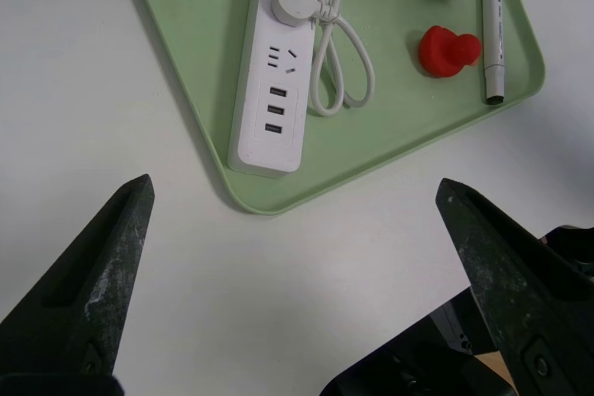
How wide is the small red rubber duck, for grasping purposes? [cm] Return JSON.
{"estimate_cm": 5.2}
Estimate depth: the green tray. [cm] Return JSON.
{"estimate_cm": 35.8}
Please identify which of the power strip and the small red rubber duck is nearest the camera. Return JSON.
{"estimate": "power strip"}
